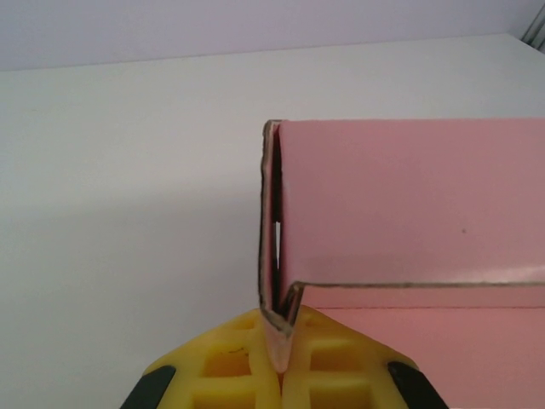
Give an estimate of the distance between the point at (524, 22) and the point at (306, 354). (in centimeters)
82.4 cm
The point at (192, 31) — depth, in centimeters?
44.4 cm
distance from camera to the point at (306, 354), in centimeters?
6.9 cm
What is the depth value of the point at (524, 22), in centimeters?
62.8 cm
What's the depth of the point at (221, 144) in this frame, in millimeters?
341 mm
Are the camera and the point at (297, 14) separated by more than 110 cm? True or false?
false
